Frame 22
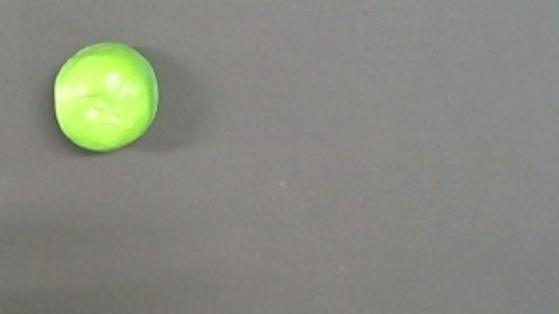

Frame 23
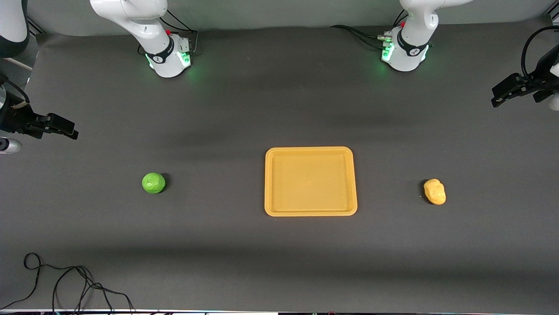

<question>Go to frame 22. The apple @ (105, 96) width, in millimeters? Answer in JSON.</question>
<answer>{"result_mm": 74}</answer>
